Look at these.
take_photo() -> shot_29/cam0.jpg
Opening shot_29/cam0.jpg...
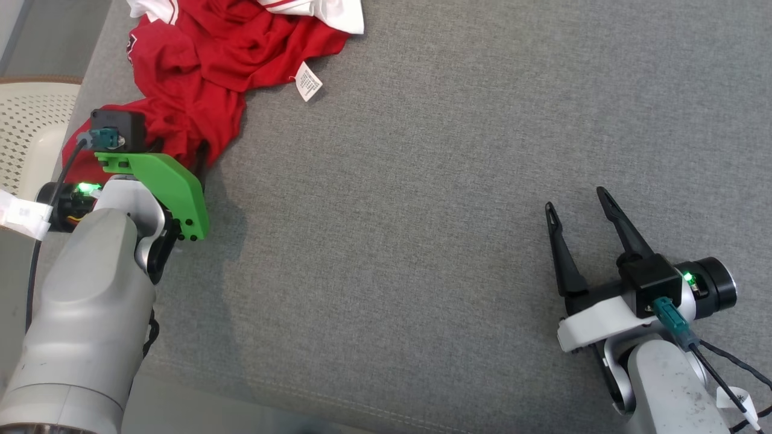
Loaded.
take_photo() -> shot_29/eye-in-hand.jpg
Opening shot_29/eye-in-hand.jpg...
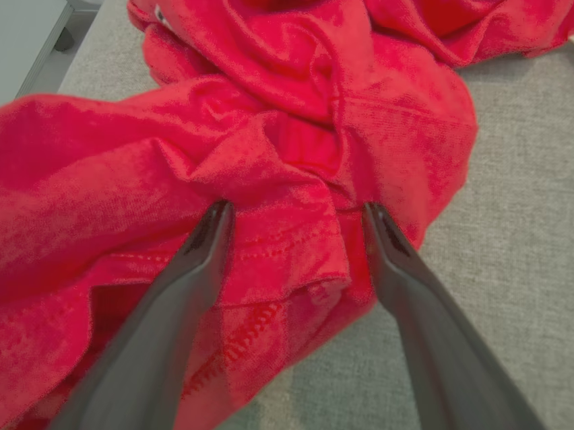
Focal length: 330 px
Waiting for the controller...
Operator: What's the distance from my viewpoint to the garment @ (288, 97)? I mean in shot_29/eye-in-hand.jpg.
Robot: 9.6 cm.
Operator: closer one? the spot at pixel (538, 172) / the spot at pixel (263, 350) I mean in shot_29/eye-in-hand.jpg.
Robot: The spot at pixel (263, 350).
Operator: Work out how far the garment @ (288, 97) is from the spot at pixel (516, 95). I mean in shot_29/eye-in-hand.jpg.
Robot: 9.4 cm.
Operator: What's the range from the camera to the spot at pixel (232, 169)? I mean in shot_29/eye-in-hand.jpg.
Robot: 9.2 cm.
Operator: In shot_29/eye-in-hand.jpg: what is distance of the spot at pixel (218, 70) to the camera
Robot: 10.7 cm.
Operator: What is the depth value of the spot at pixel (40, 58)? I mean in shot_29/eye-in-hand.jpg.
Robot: 56.1 cm.
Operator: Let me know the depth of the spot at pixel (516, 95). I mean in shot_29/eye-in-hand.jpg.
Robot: 12.3 cm.
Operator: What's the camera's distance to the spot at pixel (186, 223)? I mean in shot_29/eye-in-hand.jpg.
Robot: 10.3 cm.
